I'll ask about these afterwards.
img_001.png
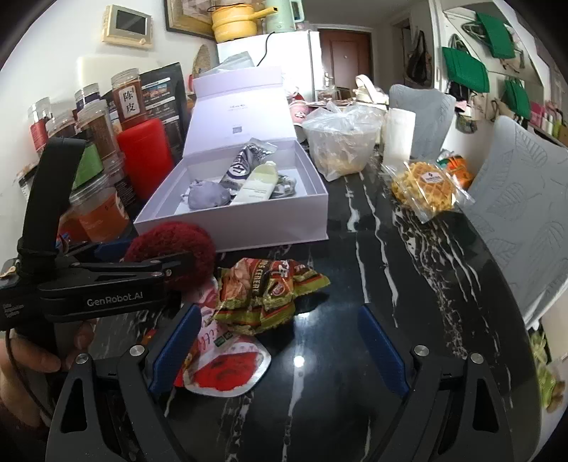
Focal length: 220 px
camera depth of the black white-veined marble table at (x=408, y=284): 18.6cm
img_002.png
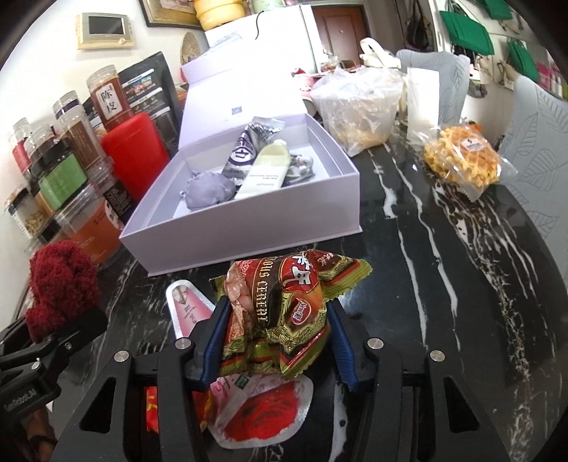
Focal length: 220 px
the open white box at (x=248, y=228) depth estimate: 17.2cm
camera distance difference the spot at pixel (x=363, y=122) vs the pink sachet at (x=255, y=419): 15.3cm
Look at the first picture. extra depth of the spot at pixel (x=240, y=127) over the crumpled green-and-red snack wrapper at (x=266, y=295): 24.3cm
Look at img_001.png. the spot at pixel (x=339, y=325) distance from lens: 16.6cm
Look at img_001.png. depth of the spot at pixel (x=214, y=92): 44.0cm
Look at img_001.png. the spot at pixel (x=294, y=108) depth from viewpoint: 54.2cm
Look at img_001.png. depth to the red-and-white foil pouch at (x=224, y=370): 14.0cm
